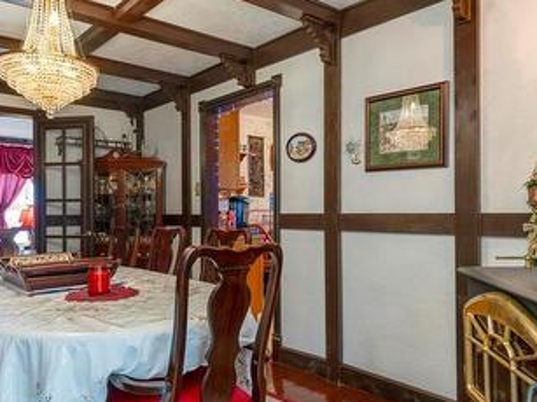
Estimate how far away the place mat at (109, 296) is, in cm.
202.7
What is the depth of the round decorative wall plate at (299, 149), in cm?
347.5
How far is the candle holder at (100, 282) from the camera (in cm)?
203.5
